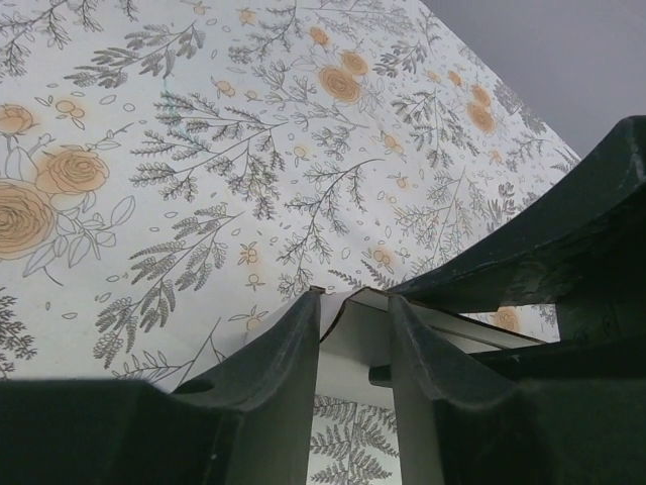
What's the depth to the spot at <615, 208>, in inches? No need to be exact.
4 inches

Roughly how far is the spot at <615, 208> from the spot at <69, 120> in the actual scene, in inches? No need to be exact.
10 inches

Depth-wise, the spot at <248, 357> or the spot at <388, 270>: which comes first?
the spot at <248, 357>

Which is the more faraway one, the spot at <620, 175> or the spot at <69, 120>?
the spot at <69, 120>

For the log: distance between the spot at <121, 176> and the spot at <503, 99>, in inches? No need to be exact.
18 inches

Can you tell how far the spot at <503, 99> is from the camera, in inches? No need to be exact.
20 inches

